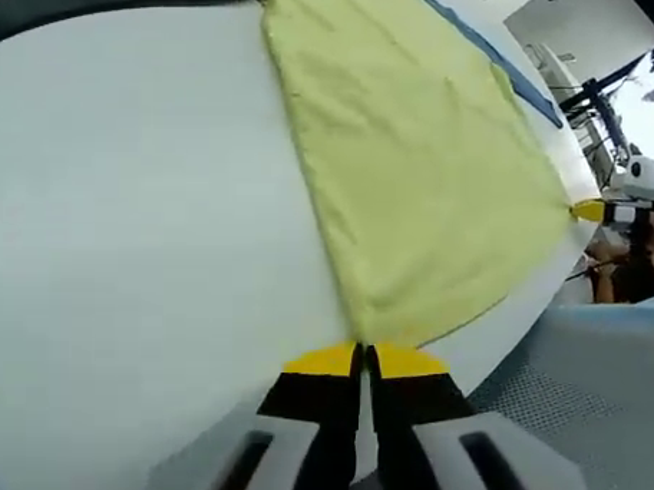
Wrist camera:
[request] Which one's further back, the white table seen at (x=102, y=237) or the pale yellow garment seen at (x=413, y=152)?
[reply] The pale yellow garment is the farther one.
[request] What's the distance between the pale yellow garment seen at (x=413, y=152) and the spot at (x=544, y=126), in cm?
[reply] ~39.6 centimetres
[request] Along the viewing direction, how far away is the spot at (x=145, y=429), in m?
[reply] 0.078 metres from the camera.
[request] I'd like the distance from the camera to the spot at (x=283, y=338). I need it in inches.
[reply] Depth: 4.5 inches.
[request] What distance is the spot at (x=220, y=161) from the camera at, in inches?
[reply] Roughly 4.8 inches from the viewpoint.
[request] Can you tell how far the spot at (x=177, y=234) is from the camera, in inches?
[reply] It's roughly 4.1 inches from the lens.
